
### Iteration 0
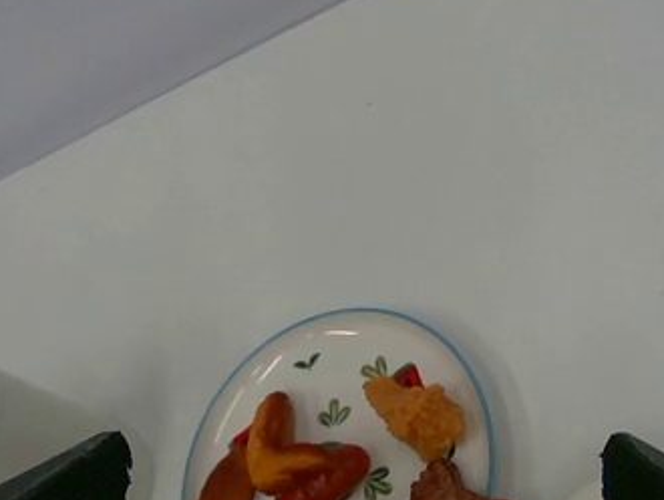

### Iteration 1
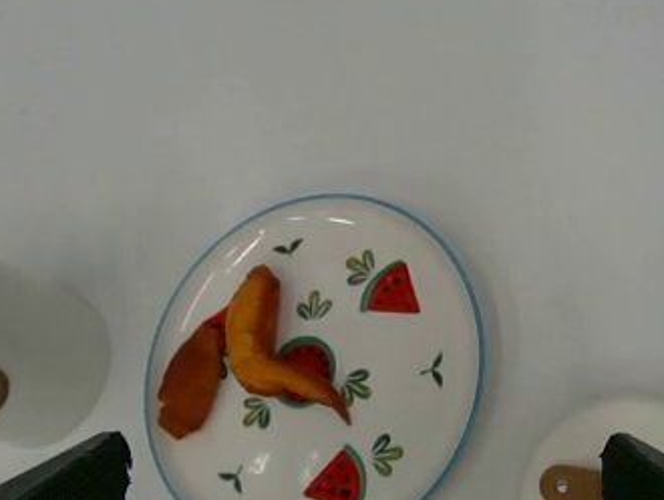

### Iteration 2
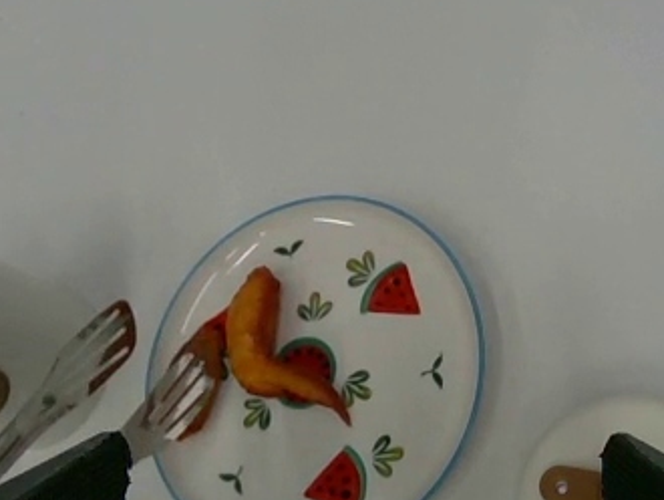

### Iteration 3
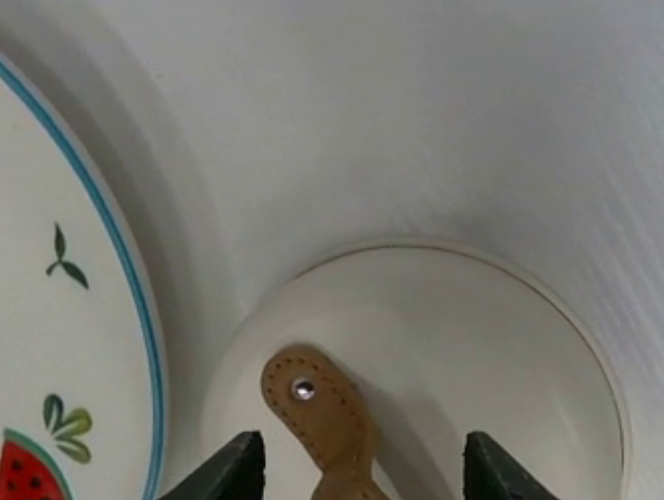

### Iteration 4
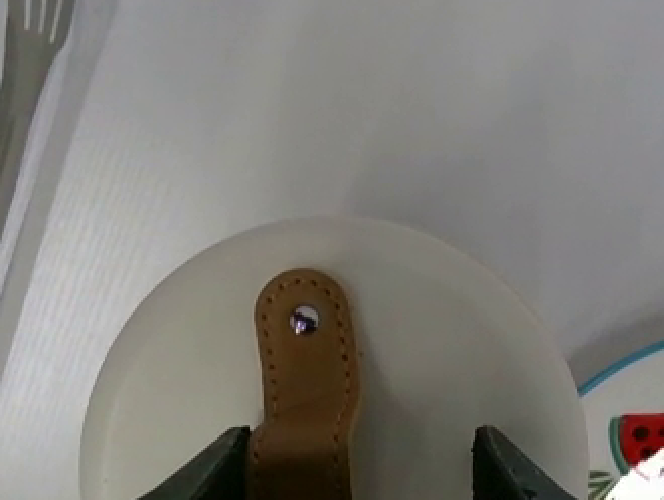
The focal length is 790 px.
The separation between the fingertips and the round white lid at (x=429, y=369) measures 2.0 centimeters.
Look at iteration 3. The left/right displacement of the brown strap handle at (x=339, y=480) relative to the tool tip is 0.5 centimeters left.
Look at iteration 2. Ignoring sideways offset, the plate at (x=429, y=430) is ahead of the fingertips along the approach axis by 14.4 centimeters.
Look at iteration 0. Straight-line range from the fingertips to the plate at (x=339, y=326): 36.1 centimeters.
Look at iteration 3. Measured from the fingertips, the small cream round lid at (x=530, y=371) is 4.3 centimeters away.
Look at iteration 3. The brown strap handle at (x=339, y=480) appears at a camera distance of 16.9 centimeters.
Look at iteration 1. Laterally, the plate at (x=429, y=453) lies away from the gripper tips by 3.0 centimeters right.
